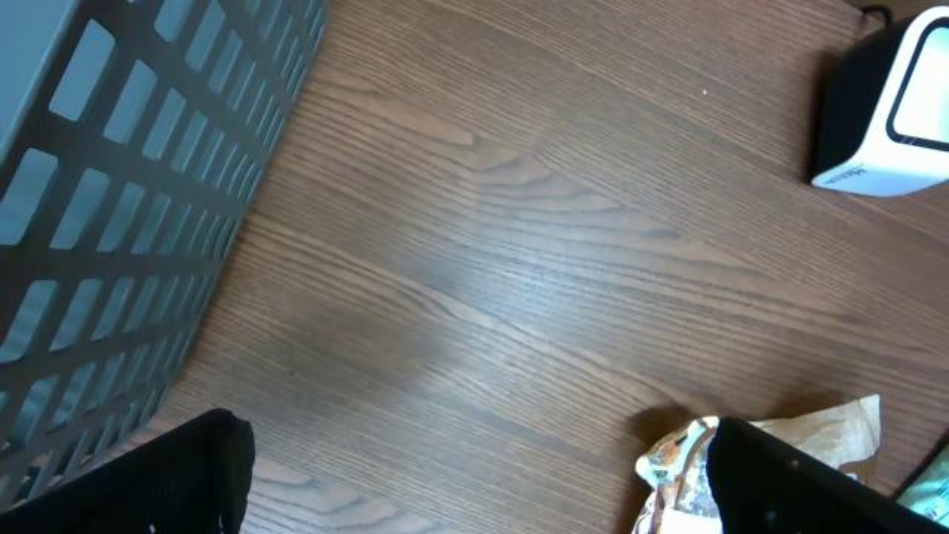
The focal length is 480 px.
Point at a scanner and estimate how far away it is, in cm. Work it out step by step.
Position in the image: (890, 110)
Endpoints: (877, 31), (877, 196)
Apparent size = 196 - 31 = 165 px
True size: about 13.1 cm
Distance from the camera = focal length * true size / apparent size = 480 * 13.1 / 165 = 38.1 cm
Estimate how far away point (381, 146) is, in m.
0.367
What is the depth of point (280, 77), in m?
0.293
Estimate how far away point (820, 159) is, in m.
0.401
